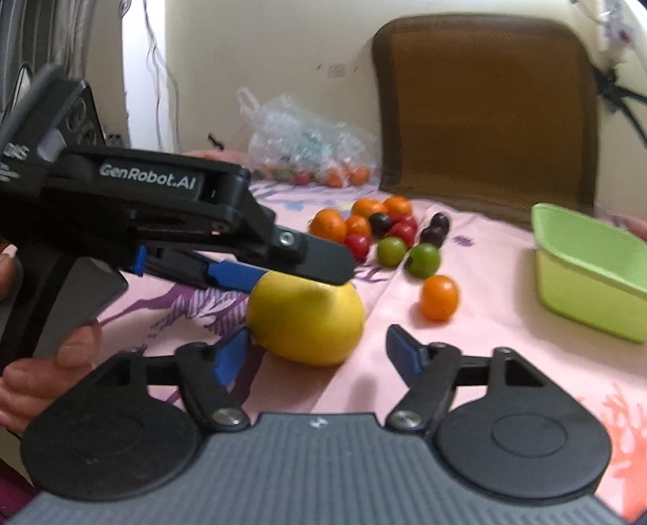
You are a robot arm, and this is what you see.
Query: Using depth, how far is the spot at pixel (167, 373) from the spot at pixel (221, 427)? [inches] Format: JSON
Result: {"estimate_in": 1.4}
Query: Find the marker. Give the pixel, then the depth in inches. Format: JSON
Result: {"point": null, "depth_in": null}
